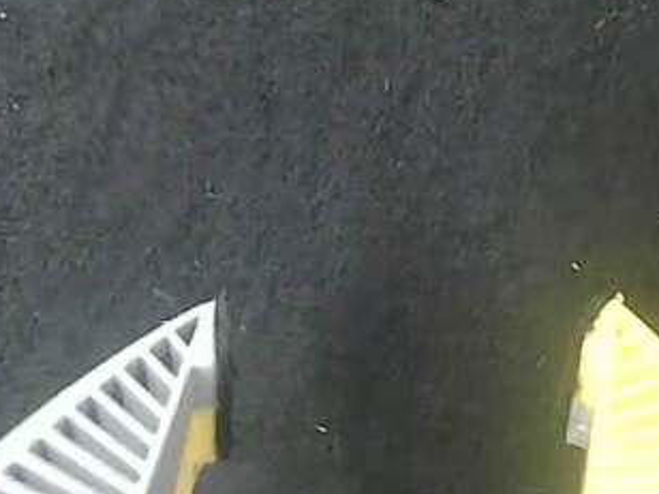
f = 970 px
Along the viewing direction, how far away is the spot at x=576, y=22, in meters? approximately 0.190 meters
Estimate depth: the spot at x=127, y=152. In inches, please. approximately 7.2 inches
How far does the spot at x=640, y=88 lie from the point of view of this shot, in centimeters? approximately 18.7 centimeters
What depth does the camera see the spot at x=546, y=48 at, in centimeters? approximately 18.9 centimeters
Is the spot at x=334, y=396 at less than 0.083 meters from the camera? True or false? false
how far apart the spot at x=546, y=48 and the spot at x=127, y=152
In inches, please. approximately 3.3 inches
